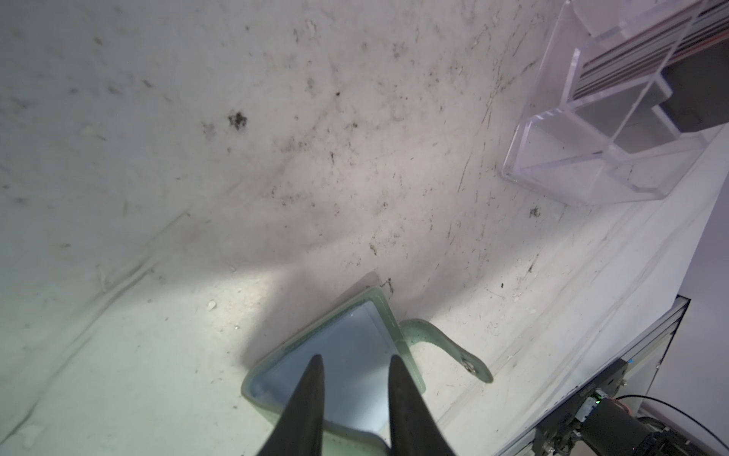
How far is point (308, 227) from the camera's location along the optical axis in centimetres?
11.7

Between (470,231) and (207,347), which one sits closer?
(207,347)

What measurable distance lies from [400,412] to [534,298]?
21.0 centimetres

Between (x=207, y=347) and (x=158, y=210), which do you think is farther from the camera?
(x=207, y=347)

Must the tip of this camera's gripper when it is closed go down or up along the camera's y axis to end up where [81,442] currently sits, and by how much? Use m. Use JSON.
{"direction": "down", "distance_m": 0.033}

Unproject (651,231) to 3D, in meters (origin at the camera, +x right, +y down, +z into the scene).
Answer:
(0.331, 0.008, 0.289)

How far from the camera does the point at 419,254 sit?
150 millimetres

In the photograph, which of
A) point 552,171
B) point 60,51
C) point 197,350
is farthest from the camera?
point 552,171

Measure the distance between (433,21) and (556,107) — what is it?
0.331ft

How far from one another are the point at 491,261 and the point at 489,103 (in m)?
0.10

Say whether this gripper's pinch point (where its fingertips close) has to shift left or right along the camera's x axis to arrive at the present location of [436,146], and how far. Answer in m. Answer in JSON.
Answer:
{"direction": "right", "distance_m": 0.040}

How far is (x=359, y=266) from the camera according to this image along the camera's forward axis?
0.443 feet

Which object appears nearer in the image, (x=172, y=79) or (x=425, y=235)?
(x=172, y=79)

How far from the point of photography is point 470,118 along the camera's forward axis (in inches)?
5.36

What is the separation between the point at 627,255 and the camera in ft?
0.92

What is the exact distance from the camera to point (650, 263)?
1.043ft

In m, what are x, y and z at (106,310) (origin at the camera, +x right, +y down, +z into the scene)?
(-0.094, 0.030, 0.094)

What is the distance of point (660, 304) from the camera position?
1.288ft

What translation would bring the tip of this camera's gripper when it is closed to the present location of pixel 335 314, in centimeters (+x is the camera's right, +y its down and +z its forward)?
(-1.3, -0.6, 4.0)

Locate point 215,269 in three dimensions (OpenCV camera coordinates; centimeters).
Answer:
(-5.9, 1.8, 10.6)

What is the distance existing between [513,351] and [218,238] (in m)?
0.26

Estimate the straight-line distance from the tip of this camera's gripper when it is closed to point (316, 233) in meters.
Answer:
0.06

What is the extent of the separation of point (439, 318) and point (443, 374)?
5.6 centimetres

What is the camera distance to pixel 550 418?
33.7cm

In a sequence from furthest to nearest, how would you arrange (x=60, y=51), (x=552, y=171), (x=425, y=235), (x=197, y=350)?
1. (x=552, y=171)
2. (x=425, y=235)
3. (x=197, y=350)
4. (x=60, y=51)

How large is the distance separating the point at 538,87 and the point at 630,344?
46.5cm

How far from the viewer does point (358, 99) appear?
109 millimetres
